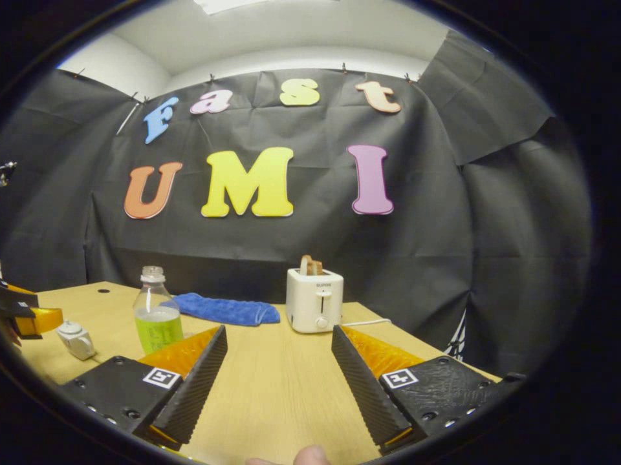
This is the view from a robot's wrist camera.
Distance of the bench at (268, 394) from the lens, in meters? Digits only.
0.213

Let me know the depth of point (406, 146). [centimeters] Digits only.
73.3

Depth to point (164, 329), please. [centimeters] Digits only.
15.6

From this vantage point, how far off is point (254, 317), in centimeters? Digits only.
52.6

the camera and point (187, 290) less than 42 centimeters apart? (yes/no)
No

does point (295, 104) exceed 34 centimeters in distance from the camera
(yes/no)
Yes

